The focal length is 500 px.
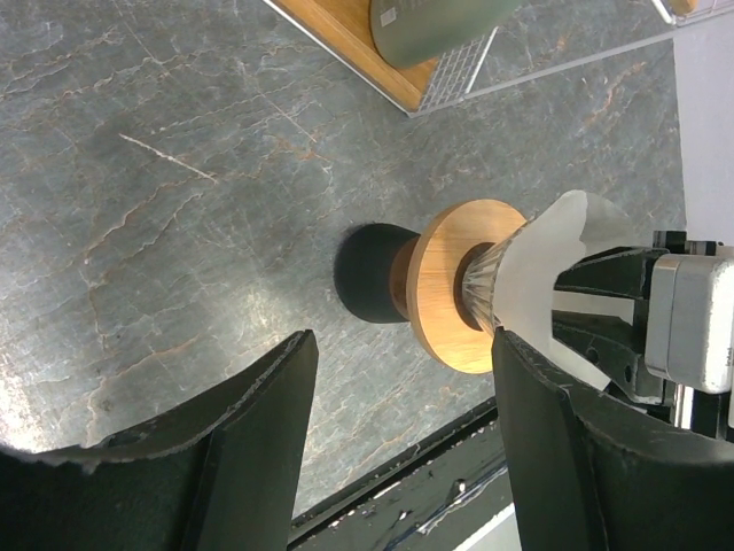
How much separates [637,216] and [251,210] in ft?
1.83

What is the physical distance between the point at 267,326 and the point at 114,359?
11.0cm

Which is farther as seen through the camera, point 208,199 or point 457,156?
point 457,156

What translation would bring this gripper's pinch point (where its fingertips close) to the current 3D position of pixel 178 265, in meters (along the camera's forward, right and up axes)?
(0.223, -0.147, 0.026)

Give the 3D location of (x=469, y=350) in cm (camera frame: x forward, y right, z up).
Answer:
(33.1, 7.0, -5.1)

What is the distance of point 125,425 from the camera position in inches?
14.25

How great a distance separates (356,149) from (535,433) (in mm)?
373

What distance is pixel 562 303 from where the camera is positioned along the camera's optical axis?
0.25 m

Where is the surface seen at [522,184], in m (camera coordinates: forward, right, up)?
(0.552, 0.177, 0.104)

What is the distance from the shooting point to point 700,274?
141mm

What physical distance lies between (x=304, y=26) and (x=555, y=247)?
280mm

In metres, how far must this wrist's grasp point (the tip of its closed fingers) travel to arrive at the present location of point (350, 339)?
0.30

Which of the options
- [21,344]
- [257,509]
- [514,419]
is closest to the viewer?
[257,509]

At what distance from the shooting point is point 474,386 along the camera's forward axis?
1.761 feet

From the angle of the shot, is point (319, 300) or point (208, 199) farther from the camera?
point (319, 300)

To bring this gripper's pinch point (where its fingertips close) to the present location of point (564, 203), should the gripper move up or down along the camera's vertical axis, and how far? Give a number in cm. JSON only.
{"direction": "up", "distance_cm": 5.7}

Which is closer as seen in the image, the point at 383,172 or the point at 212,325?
the point at 212,325

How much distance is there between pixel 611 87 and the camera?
2.057ft

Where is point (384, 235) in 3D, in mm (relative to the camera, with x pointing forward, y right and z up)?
(431, 16, 34)

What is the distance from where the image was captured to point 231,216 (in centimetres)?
38.8

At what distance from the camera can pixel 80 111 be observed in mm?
334

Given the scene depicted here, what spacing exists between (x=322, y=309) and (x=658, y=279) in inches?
12.24

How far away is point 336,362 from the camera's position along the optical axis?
0.45 metres

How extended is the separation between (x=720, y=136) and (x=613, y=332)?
70.4 centimetres

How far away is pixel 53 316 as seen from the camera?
1.099ft

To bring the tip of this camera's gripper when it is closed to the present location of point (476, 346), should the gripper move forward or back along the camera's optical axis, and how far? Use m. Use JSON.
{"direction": "forward", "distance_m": 0.185}

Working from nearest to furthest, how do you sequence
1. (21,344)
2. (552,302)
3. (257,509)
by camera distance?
(257,509) → (552,302) → (21,344)
